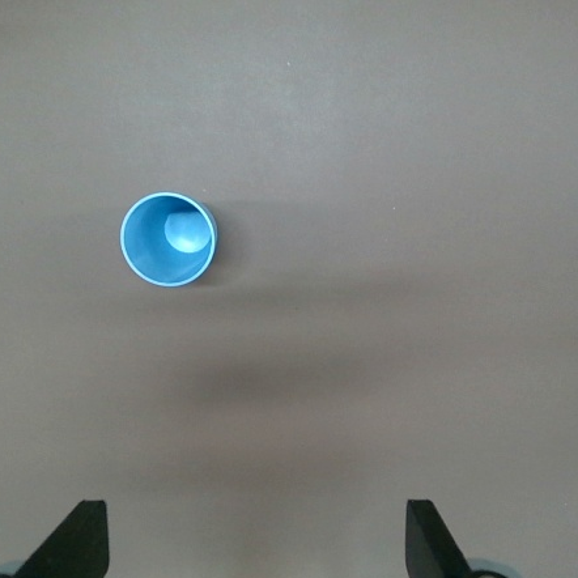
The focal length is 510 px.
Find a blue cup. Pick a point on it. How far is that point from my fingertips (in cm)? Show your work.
Where the fingertips would meet: at (258, 511), depth ~ 16.4 cm
Blue cup: at (169, 229), depth ~ 52.5 cm
Forward = object depth - fingertip depth = 52.5 - 16.4 = 36.1 cm
Right of the fingertips ~ -11.5 cm
Down from the fingertips ~ -15.6 cm
Straight-line distance = sqrt(forward**2 + right**2 + down**2) = sqrt(36.1**2 + (-11.5)**2 + (-15.6)**2) = 41.0 cm
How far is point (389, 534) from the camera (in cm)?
63.5
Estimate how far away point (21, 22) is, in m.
0.470
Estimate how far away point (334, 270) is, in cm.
54.4
